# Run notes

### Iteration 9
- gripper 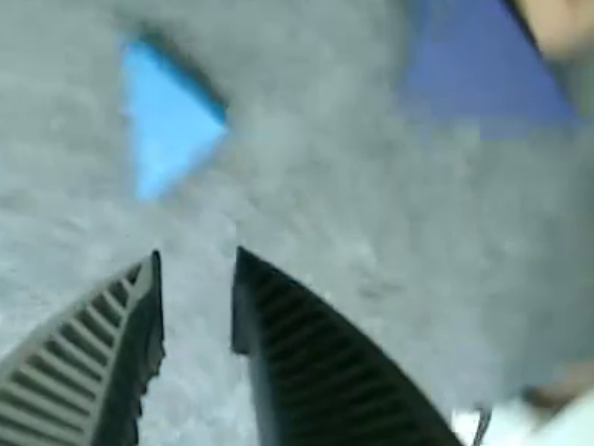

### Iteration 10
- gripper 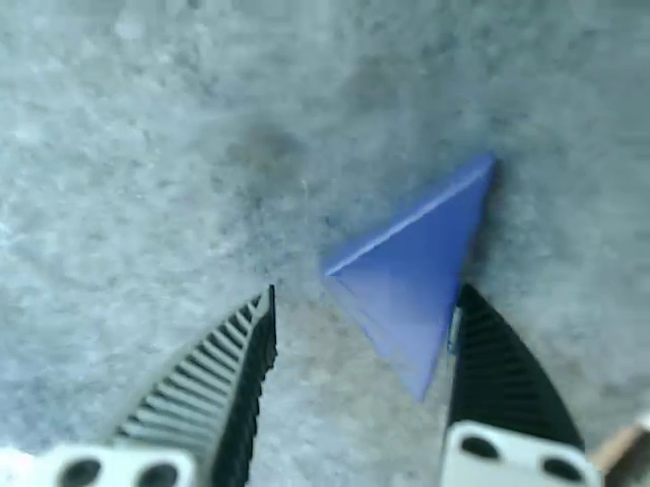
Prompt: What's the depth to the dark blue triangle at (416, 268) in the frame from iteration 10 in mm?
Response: The dark blue triangle at (416, 268) in the frame from iteration 10 appears at a camera distance of 103 mm.


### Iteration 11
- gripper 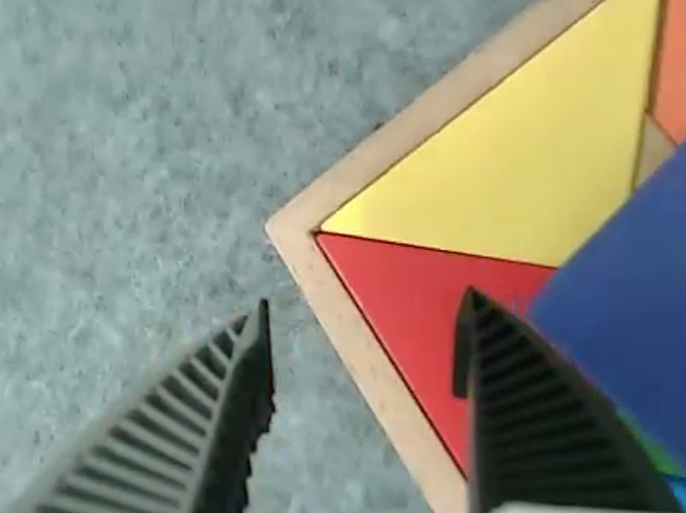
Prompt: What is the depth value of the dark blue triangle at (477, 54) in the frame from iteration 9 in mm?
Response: The photo places the dark blue triangle at (477, 54) in the frame from iteration 9 at a depth of 172 mm.

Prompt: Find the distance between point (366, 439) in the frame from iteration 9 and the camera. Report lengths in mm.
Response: Point (366, 439) in the frame from iteration 9 is at a depth of 87 mm.

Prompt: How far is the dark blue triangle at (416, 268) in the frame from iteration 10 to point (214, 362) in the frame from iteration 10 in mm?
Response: Straight-line distance, the dark blue triangle at (416, 268) in the frame from iteration 10 to point (214, 362) in the frame from iteration 10: 48 mm.

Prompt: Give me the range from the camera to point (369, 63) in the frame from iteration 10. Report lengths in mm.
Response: Along the camera's viewing axis, point (369, 63) in the frame from iteration 10 is 93 mm out.

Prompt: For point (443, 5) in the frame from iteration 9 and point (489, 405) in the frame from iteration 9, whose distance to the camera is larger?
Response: Measured from the camera, the farther of point (443, 5) in the frame from iteration 9 and point (489, 405) in the frame from iteration 9 is point (489, 405) in the frame from iteration 9.

